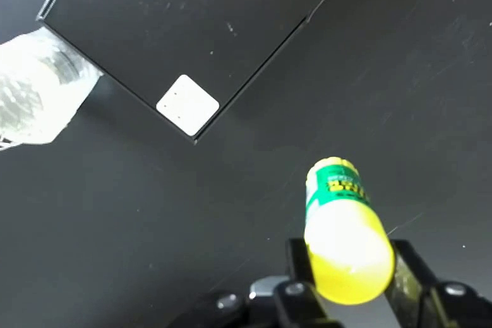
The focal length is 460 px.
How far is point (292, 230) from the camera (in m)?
0.396
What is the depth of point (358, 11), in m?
0.294
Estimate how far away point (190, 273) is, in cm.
42.7
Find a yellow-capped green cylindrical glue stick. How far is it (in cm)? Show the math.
Location: (350, 249)
Endpoints: (305, 240), (380, 221)
Size in the image = √((380 - 305)² + (240 - 221)²) = 77 px
Physical size ≈ 2.7 cm
Depth = focal length · physical size / size in the image = 460 · 2.7 / 77 = 16.1 cm
